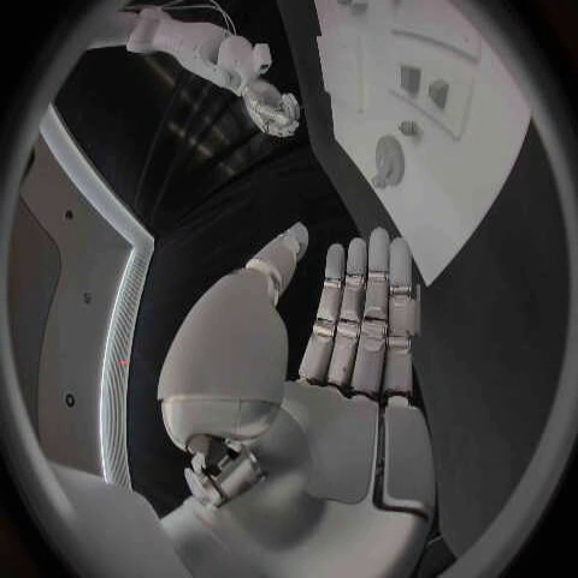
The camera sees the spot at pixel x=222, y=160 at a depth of 1.024 meters.
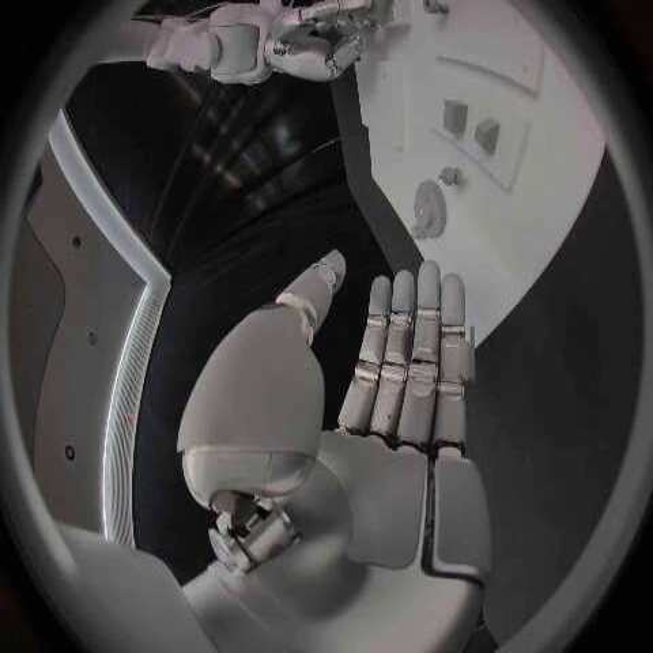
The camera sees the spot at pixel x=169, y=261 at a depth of 1.368 meters.
